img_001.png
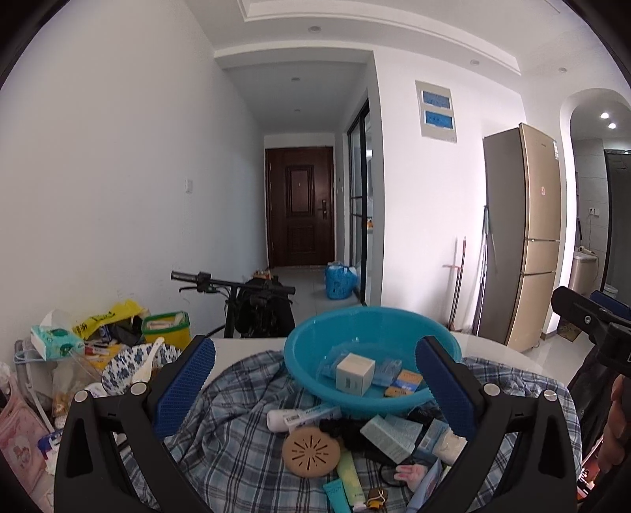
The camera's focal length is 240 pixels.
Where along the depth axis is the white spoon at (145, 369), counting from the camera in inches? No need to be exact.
15 inches
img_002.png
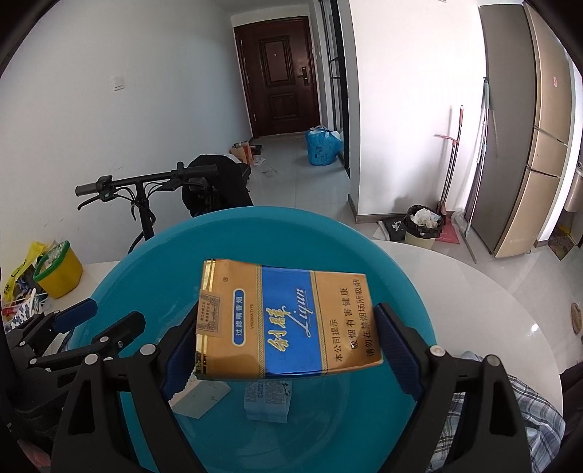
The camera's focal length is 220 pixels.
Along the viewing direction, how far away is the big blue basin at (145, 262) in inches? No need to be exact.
9 inches
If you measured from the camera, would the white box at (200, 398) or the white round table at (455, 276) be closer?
the white box
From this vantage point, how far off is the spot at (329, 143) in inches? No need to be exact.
90 inches
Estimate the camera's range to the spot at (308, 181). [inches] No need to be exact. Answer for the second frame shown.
85 inches
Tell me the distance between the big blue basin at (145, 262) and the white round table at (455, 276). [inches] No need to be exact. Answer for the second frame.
17 inches
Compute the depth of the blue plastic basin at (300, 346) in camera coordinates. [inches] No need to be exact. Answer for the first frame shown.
19 inches
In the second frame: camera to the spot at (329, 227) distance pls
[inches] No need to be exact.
9 inches
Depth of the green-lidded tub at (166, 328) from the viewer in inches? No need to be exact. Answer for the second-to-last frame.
20 inches
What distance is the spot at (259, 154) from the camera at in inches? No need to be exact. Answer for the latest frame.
119 inches
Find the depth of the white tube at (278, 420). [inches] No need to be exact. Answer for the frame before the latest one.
13 inches
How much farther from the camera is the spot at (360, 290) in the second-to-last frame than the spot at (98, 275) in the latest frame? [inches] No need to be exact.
99 inches
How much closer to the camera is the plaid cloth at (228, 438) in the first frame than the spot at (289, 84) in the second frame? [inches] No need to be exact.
110 inches
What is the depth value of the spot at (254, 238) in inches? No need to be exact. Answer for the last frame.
10 inches
